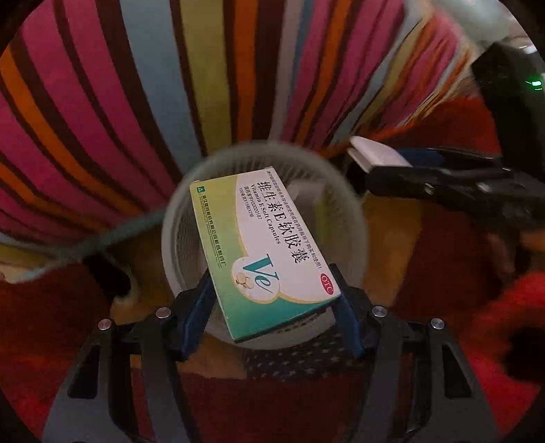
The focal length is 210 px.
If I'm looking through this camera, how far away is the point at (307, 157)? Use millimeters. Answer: 249 millimetres
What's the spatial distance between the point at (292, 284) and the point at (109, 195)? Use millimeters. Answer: 239 millimetres
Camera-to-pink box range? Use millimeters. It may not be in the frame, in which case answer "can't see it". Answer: can't see it
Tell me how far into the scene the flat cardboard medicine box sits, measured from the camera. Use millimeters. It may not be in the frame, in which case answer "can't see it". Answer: 98 millimetres
